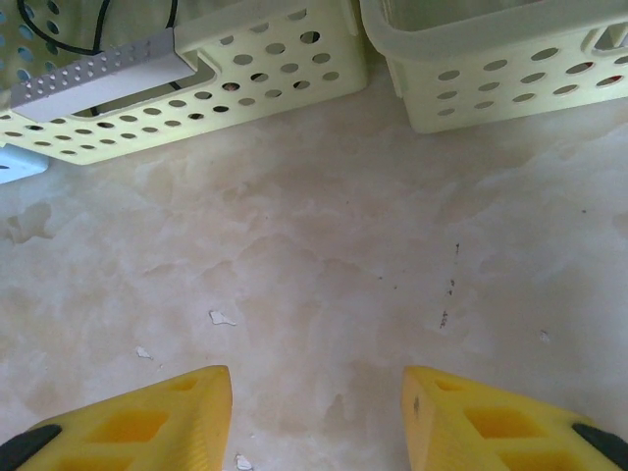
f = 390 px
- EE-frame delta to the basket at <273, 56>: left 1.7 centimetres / up 7.2 centimetres / forward 10.6 centimetres
